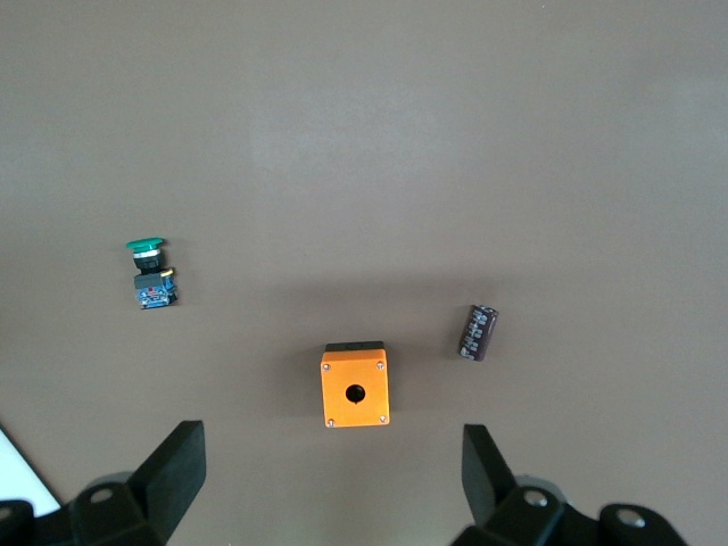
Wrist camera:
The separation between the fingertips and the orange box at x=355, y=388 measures 349 mm.
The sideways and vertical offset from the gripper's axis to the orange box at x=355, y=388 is 1 mm right and 110 mm down.
